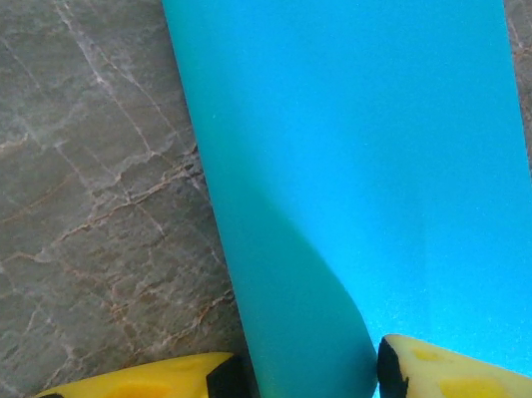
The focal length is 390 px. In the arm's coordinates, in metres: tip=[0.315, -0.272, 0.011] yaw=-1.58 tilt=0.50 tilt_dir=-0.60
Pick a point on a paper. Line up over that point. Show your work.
Paper: at (376, 152)
Where the gripper would land: (296, 357)
Error right in the picture ≈ 0.019 m
Error up in the picture ≈ 0.048 m
Picture right, in the arm's axes = (cos(yaw), sin(yaw)) = (cos(-1.58), sin(-1.58)) = (-0.009, -1.000)
Picture up, in the arm's axes = (-sin(yaw), cos(yaw)) = (1.000, -0.009)
Move = error right × picture right + error up × picture up = 0.019 × (-0.009, -1.000) + 0.048 × (1.000, -0.009) = (0.048, -0.019) m
Goal = tip + move = (0.315, -0.272) + (0.048, -0.019) = (0.363, -0.291) m
Length of the move = √(0.048² + (-0.019)²) = 0.052 m
Lined up to begin with (within 0.02 m)? 0.052 ≥ 0.02, so no
